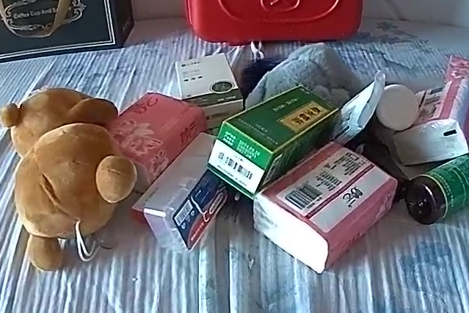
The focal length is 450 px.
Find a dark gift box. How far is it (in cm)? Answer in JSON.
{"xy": [51, 5], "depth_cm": 66.8}
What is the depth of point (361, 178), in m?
0.407
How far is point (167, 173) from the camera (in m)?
0.426
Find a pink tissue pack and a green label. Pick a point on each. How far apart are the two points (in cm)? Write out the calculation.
Pink tissue pack: at (326, 203), depth ≈ 38.6 cm
Green label: at (458, 185), depth ≈ 41.6 cm
Offset in the image plane ≈ 13.9 cm
Depth offset = 41.6 - 38.6 = 3.0 cm
Distance = sqrt(offset in the image plane^2 + depth offset^2) = sqrt(13.9^2 + 3.0^2) = 14.2 cm
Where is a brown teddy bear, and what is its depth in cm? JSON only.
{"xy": [73, 170], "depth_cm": 37.3}
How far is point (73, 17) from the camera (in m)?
0.688
